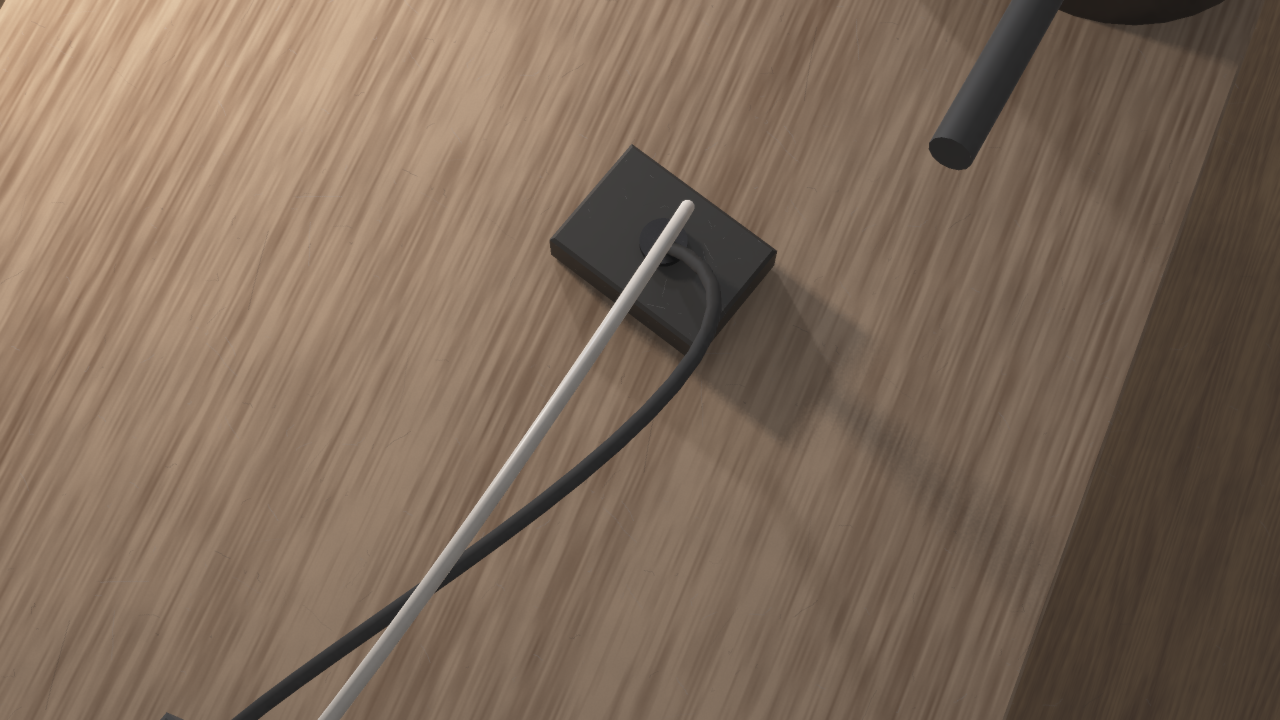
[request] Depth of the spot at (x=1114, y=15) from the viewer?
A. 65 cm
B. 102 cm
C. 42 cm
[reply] B. 102 cm
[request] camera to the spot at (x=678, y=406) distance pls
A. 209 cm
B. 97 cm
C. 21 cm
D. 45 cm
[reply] B. 97 cm
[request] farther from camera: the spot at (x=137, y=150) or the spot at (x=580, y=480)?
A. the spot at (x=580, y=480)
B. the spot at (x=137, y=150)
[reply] B. the spot at (x=137, y=150)
